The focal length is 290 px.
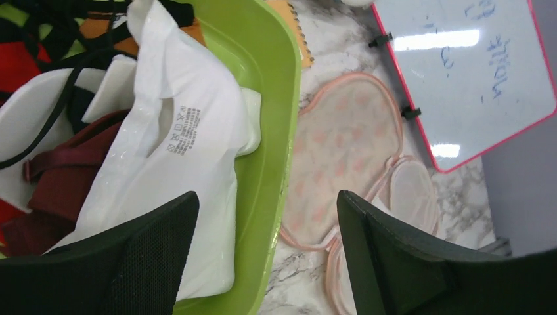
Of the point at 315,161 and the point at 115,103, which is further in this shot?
the point at 315,161

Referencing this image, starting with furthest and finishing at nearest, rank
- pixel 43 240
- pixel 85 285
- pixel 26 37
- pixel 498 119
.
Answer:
pixel 498 119
pixel 26 37
pixel 43 240
pixel 85 285

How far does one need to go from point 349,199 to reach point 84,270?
0.327ft

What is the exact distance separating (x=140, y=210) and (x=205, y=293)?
11.9 cm

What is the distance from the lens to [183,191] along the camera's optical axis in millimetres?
220

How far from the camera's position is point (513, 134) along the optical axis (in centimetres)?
56.9

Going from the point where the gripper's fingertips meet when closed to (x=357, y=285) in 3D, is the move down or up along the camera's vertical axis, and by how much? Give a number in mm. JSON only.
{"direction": "down", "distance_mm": 32}

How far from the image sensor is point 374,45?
51.2 centimetres

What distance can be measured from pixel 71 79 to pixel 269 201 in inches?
7.74

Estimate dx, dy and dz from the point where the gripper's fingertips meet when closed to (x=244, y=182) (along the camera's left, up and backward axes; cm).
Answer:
(3.7, -0.6, -18.7)

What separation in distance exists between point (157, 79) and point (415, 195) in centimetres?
49.4

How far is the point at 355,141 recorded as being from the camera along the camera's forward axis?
0.476 m

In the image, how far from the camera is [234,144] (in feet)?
0.870

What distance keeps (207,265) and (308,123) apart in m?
0.234

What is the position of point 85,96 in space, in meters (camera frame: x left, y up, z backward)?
(0.145, 0.048, -0.209)

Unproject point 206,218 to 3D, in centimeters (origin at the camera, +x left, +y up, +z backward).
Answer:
(6.8, -5.3, -26.1)

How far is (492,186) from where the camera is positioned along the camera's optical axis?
755 mm

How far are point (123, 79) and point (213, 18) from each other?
0.160m

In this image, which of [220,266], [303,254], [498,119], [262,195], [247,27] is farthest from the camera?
[498,119]

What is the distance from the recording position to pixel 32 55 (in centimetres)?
21.5

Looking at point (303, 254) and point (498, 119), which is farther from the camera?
point (498, 119)

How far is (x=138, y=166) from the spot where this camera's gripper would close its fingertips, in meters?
0.108

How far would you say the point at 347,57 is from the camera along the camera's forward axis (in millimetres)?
495

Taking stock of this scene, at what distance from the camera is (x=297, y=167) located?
39.8 cm

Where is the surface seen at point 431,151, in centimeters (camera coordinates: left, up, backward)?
(-29.0, 1.8, -54.8)

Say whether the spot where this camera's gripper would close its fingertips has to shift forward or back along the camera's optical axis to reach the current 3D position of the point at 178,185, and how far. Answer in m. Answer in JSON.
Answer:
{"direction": "forward", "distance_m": 0.068}

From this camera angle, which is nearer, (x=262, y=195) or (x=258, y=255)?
(x=258, y=255)
